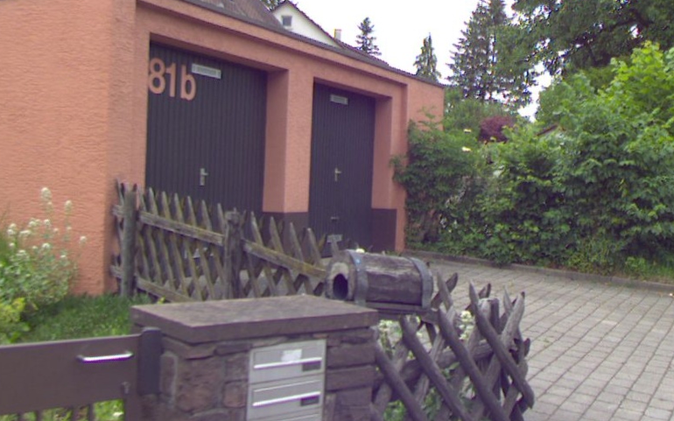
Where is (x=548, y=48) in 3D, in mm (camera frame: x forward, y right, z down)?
(20373, 5042, -3700)

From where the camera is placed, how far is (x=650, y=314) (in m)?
8.82

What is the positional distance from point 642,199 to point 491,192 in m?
2.24

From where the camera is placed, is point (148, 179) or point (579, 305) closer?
point (148, 179)

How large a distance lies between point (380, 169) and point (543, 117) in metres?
2.46

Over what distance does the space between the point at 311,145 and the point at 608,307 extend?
12.8 ft

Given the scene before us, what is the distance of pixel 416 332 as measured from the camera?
6892mm

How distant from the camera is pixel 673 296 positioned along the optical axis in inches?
398

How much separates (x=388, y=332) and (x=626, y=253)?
210 inches

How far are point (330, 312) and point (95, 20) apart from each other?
9.71 ft

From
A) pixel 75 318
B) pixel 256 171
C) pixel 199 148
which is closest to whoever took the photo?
pixel 75 318

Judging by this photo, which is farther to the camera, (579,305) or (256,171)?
(256,171)

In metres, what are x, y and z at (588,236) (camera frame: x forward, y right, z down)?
(11.31, 3.33, 0.33)

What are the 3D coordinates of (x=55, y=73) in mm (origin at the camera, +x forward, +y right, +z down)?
(7226, -2296, -1084)

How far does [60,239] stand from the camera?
714 centimetres

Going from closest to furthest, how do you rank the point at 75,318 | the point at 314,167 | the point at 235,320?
1. the point at 235,320
2. the point at 75,318
3. the point at 314,167

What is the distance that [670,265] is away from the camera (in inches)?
423

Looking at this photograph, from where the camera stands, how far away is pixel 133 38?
7.18 meters

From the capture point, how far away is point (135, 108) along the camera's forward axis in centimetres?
737

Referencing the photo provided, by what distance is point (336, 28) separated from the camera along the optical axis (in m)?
58.1

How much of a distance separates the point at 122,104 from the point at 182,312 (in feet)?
6.21

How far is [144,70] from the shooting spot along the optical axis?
293 inches

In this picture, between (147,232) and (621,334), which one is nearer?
(147,232)
